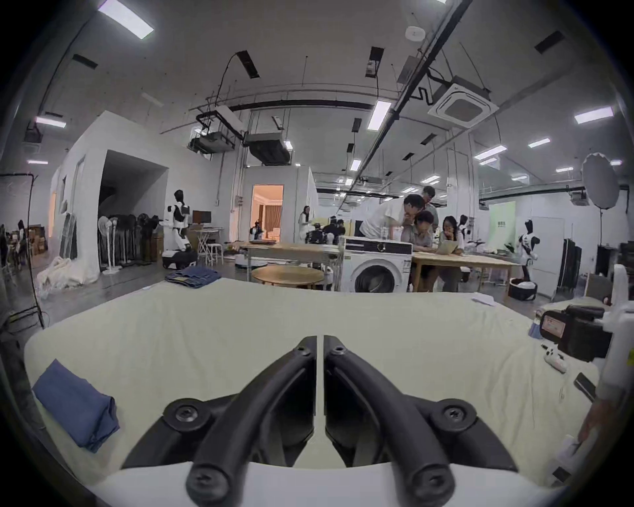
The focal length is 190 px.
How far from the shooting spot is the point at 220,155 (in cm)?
525.1

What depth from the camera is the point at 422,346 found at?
0.474 metres

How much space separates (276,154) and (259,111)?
200.6 cm

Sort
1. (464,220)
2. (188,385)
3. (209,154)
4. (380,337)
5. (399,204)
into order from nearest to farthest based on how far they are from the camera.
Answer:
(188,385) → (380,337) → (399,204) → (464,220) → (209,154)

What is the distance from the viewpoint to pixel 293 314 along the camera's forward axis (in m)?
0.681

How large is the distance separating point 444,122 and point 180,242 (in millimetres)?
8547

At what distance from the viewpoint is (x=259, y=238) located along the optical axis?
143.12 inches

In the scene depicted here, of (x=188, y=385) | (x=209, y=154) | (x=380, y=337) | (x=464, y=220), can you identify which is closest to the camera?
(x=188, y=385)

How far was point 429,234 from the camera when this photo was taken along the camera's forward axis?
2236 millimetres

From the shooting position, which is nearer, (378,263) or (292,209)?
(378,263)

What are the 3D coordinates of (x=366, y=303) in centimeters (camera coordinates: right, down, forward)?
(23.0, 23.2, 85.0)

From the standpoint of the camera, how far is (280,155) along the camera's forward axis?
529.8 cm

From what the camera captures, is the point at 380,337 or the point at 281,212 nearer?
the point at 380,337

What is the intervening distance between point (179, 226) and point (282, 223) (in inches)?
144.79

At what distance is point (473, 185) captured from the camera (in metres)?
4.952

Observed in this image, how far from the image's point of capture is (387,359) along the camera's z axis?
423 mm

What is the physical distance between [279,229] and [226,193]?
2207 millimetres

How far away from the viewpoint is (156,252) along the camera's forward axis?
339.9 cm

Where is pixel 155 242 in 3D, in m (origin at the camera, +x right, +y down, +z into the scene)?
(-3.830, -0.268, 3.363)

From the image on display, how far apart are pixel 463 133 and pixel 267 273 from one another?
643.4cm

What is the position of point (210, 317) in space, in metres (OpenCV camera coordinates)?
(-0.368, 0.218, 0.558)

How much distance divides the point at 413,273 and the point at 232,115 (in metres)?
4.476
